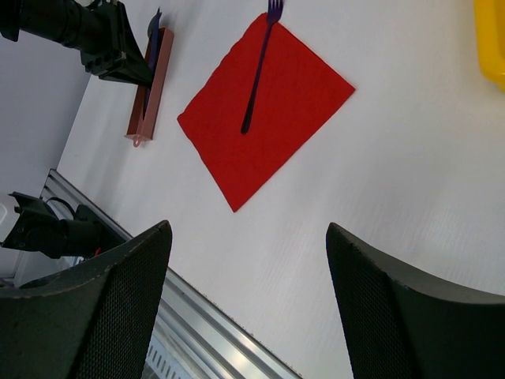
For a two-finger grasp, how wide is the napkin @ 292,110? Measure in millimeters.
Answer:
approximately 201 mm
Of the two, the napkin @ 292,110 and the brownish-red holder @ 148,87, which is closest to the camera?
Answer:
the napkin
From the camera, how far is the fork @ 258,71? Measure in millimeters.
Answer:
approximately 406 mm
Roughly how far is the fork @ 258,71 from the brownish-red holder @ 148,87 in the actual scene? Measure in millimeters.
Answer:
approximately 227 mm
